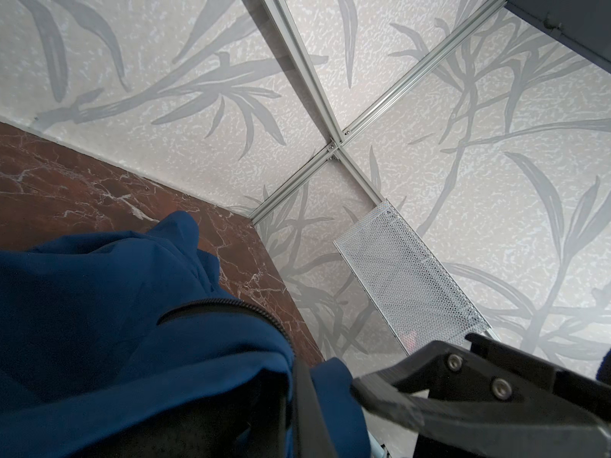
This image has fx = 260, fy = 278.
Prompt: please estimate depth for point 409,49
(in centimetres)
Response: 72.6

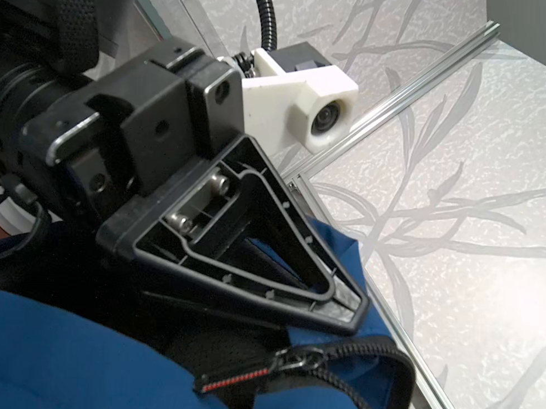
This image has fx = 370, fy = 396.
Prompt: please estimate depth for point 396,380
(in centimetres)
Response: 12.4

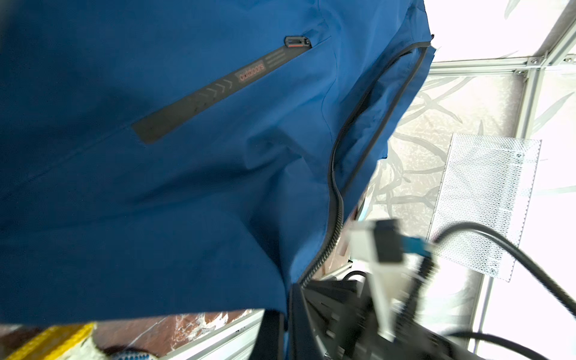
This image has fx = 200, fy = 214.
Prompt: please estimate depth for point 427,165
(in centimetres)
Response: 71.5

